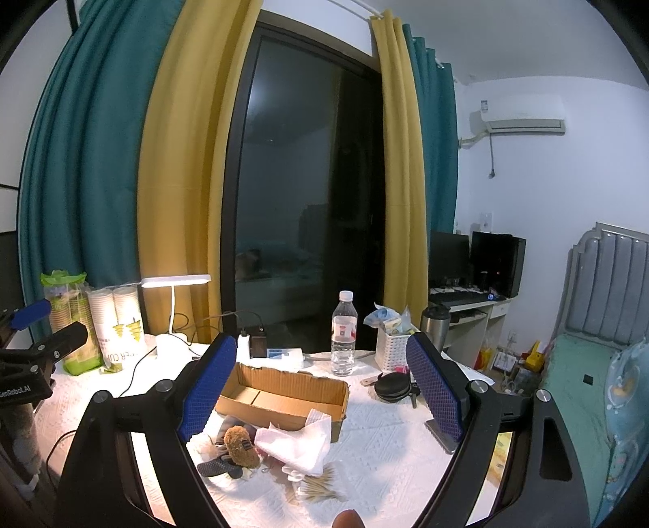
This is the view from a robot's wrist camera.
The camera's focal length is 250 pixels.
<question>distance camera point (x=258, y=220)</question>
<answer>40.2 inches.</answer>
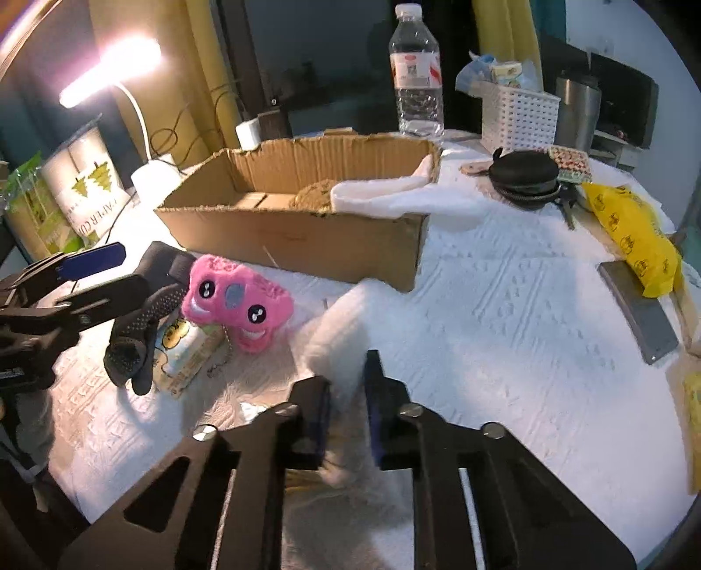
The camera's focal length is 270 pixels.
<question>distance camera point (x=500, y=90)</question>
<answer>9.5 inches.</answer>
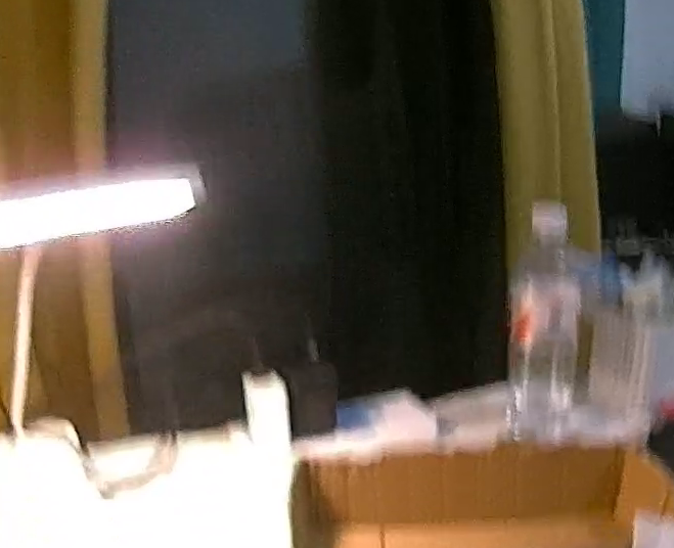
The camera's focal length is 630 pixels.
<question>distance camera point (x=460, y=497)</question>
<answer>17.3 inches.</answer>
